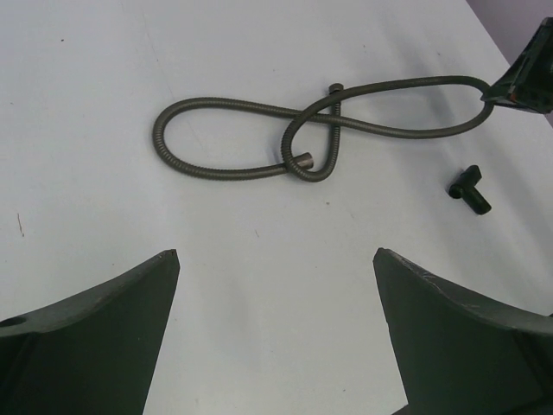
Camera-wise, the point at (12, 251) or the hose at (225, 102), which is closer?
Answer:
point at (12, 251)
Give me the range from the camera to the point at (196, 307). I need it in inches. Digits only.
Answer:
13.5
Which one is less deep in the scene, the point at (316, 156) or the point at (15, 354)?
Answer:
point at (15, 354)
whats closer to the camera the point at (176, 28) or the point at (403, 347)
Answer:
point at (403, 347)
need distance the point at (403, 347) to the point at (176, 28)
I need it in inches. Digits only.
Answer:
19.5
